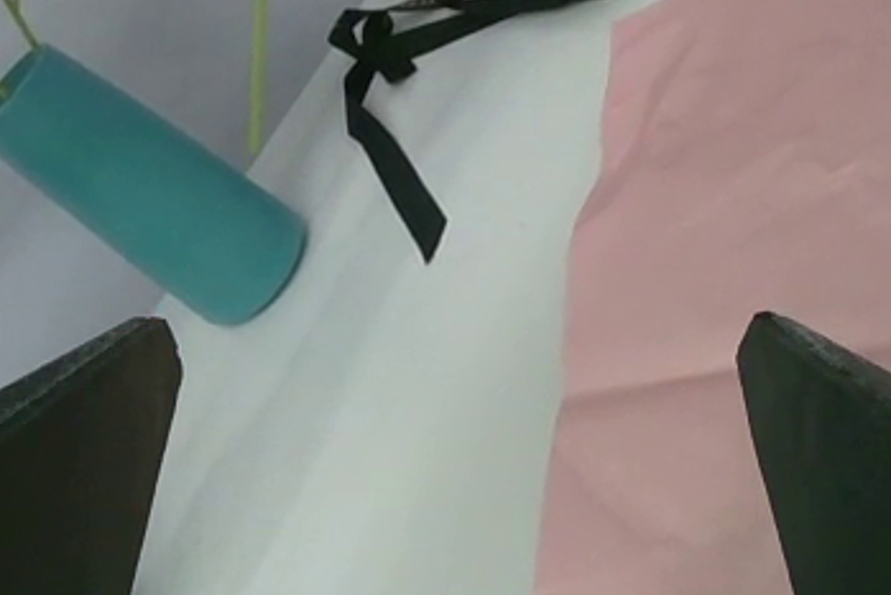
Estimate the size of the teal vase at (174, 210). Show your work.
Real span: about 21.5 cm
Edges: (4, 89), (282, 287)
Span in the image = sqrt((282 - 4)^2 + (287 - 89)^2) = 341 px
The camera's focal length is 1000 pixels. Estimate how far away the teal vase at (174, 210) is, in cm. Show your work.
Depth = focal length * real span / span in the image = 1000 * 21.5 / 341 = 63.0 cm
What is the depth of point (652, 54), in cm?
58.1
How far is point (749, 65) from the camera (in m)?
0.52
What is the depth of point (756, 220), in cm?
45.8
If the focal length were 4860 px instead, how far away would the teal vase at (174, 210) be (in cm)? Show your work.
Depth = focal length * real span / span in the image = 4860 * 21.5 / 341 = 306.4 cm
